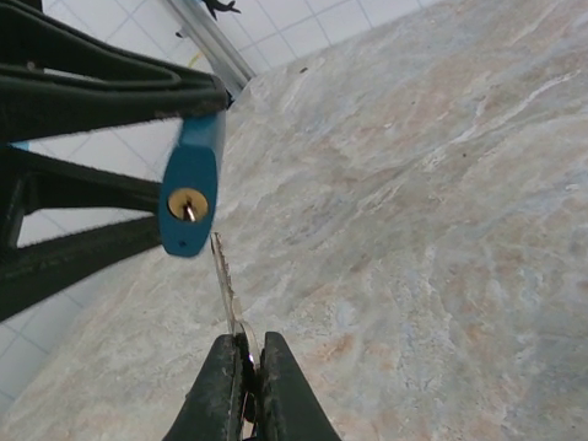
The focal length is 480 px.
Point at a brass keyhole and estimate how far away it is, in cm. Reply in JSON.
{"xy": [188, 204], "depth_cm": 12.6}
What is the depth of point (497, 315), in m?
0.245
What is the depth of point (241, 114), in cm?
71.7
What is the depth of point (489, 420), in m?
0.213
